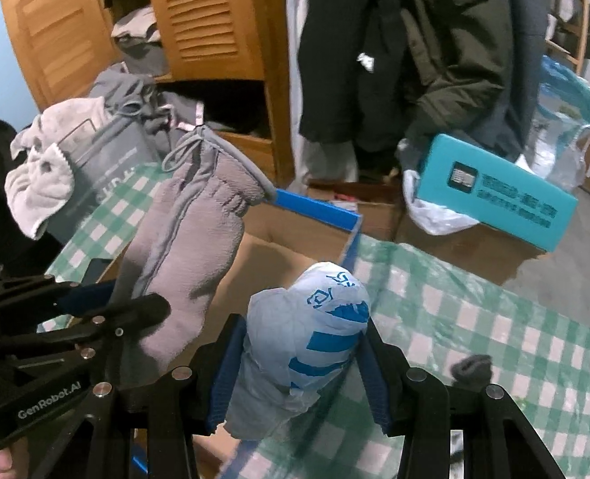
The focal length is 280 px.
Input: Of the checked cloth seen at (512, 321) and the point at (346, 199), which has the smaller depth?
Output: checked cloth seen at (512, 321)
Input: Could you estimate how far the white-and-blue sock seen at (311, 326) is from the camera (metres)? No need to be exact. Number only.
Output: 0.09
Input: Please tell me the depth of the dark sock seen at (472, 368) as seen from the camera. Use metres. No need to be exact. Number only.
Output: 0.24
